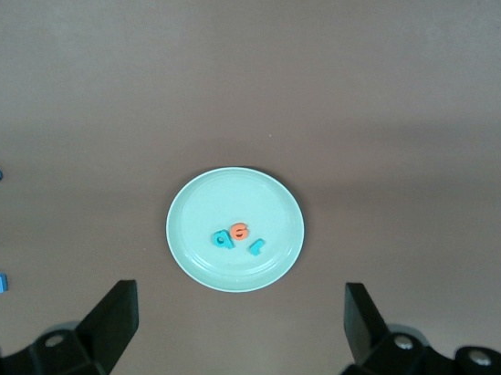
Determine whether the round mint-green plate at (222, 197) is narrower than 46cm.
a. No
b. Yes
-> b
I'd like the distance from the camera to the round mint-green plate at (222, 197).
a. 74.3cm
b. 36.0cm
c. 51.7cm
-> c
